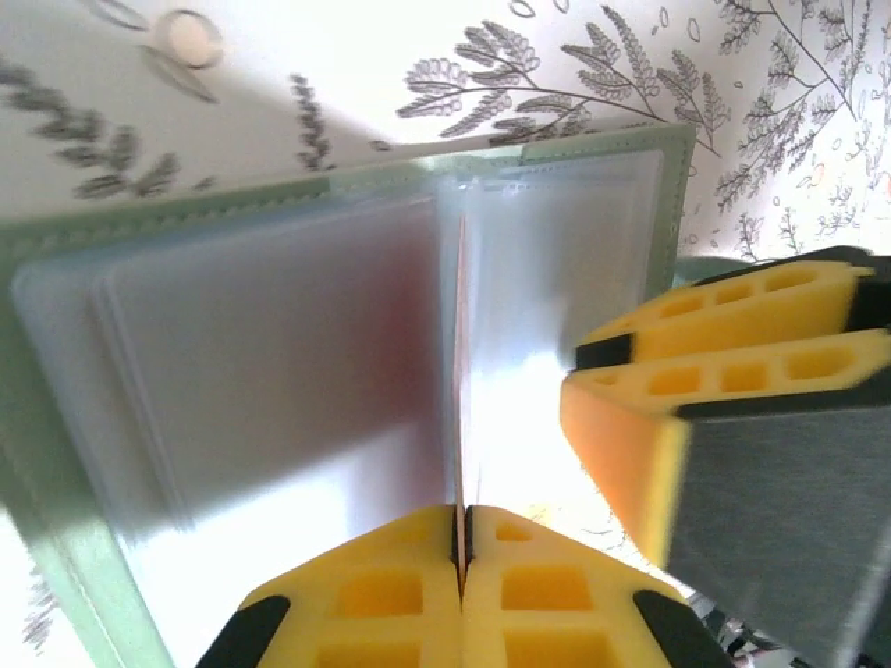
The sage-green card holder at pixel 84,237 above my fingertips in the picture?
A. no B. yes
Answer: B
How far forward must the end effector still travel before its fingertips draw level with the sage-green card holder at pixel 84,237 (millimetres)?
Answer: 6 mm.
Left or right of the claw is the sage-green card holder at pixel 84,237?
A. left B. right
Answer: A
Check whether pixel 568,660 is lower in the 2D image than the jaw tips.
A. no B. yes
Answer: B
